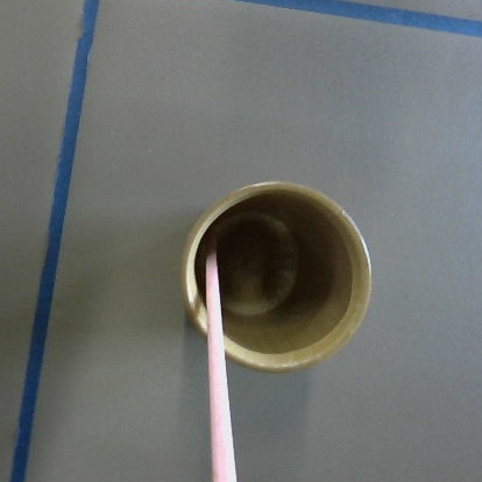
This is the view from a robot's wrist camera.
the tan cup est. width - 8.8 cm.
the tan cup/the pink chopstick closer to camera - The pink chopstick.
